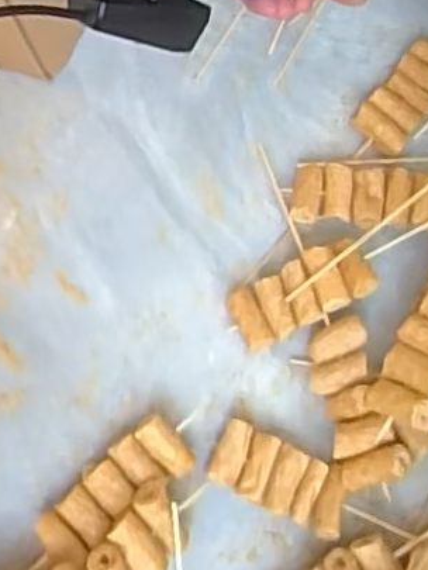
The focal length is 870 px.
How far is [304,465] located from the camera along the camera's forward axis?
524mm

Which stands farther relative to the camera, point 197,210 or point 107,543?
point 197,210

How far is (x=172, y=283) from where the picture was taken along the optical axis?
57.1 cm

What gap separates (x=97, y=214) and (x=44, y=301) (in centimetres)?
6.6

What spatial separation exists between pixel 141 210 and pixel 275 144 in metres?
0.10

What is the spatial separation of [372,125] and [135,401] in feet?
0.77

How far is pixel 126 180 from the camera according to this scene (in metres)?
0.58

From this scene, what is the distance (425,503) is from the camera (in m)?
0.54

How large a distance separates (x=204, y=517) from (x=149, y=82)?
28.6 centimetres

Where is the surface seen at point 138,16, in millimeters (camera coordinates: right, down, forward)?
(-38, -135, 423)

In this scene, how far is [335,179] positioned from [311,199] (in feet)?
0.07

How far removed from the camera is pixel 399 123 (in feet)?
1.85

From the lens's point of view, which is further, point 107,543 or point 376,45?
point 376,45

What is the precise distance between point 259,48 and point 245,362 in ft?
0.72

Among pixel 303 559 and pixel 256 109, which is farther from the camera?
pixel 256 109

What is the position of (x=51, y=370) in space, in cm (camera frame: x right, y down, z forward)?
(-10.2, 5.2, 56.4)

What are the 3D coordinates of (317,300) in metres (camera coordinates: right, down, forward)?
(0.063, 0.008, 0.537)

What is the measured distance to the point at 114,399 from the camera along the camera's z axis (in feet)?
1.83

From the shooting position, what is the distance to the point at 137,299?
0.57 m

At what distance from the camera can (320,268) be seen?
0.54 metres

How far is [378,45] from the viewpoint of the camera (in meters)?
0.59
